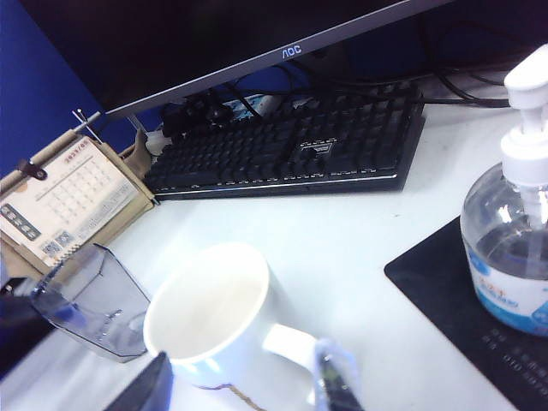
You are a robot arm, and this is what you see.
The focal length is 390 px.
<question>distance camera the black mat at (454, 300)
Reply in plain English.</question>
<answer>11 inches.</answer>
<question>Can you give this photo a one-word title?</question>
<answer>Workspace</answer>
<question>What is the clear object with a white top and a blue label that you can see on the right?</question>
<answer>A pump bottle</answer>
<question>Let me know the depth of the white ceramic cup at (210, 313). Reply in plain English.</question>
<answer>11 inches.</answer>
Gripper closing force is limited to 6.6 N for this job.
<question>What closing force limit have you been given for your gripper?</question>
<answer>My gripper's closing force is limited to 6.6 N.</answer>
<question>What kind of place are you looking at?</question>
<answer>It is a desk with computer equipment on it, in front of a blue background.</answer>
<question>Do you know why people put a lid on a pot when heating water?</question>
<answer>A lid keeps heat and steam in, so the water boils sooner.</answer>
